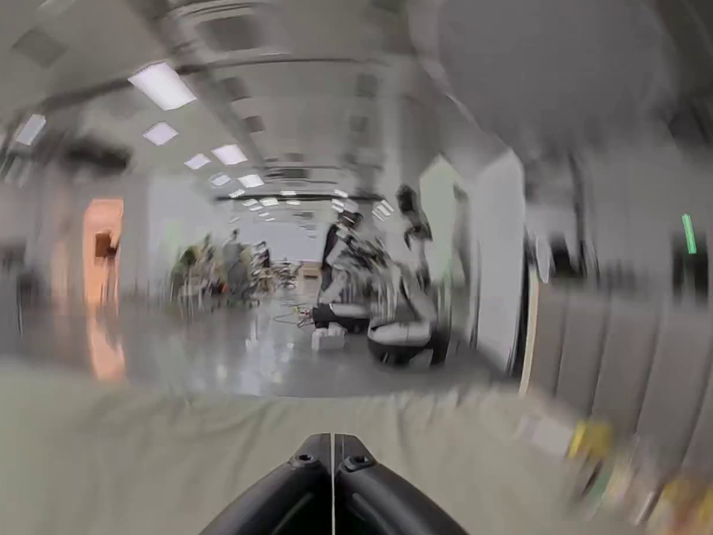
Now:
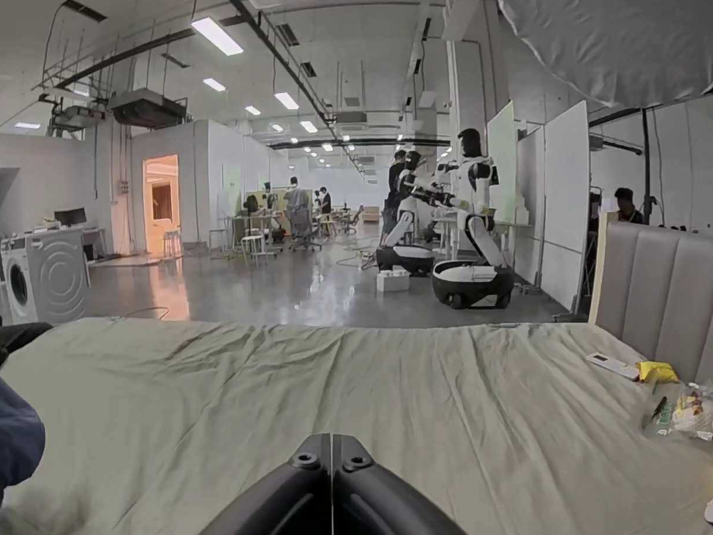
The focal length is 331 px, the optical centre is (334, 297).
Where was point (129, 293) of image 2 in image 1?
[65, 340]
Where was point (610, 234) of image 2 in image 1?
[541, 297]
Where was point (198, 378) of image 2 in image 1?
[112, 452]
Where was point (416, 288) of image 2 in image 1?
[352, 347]
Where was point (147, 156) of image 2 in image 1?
[90, 202]
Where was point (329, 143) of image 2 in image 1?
[270, 198]
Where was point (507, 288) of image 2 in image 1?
[443, 346]
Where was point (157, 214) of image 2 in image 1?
[97, 261]
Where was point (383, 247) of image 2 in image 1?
[319, 305]
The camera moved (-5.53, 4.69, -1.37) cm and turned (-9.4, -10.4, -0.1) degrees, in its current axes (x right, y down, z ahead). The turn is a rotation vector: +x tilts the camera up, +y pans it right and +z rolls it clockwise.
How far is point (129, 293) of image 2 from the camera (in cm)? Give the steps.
Same point in image 1: (65, 340)
Lens distortion: too large to triangulate
Estimated depth: about 374.5 cm
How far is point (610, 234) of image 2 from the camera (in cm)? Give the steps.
Same point in image 1: (541, 297)
Lens distortion: too large to triangulate
Estimated depth: about 79.2 cm
